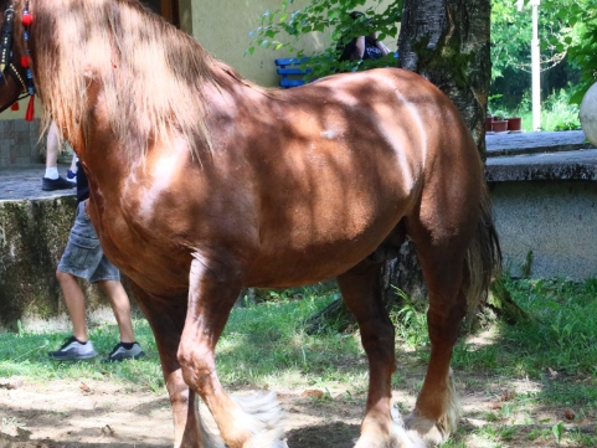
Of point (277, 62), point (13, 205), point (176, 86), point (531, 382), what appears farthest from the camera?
point (277, 62)

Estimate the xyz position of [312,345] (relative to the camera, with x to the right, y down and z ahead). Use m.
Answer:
(0.09, 0.80, 6.85)

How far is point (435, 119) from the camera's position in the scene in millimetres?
4876

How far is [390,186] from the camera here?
449 centimetres

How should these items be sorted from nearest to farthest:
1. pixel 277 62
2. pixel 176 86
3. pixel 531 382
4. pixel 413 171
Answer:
pixel 176 86 < pixel 413 171 < pixel 531 382 < pixel 277 62

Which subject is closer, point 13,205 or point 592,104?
point 592,104

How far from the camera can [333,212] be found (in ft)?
14.0

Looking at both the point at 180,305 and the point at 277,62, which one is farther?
the point at 277,62

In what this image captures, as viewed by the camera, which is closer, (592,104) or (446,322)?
(446,322)

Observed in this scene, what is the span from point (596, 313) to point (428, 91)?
9.50ft

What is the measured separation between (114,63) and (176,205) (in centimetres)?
58

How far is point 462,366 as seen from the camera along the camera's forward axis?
248 inches

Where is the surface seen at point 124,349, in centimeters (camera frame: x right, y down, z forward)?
(-113, 81, 679)

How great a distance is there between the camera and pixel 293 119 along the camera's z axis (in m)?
4.29

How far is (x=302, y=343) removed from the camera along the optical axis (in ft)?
22.8

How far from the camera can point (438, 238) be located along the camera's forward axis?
15.8 feet

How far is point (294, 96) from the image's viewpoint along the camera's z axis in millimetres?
4455

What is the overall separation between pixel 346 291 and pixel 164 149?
152 cm

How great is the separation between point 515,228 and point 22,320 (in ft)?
14.8

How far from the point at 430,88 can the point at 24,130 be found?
9.33 metres

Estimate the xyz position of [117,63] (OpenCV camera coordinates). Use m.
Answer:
(-0.67, -0.59, 3.87)

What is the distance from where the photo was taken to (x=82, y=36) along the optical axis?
383 cm

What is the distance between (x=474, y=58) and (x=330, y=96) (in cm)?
249
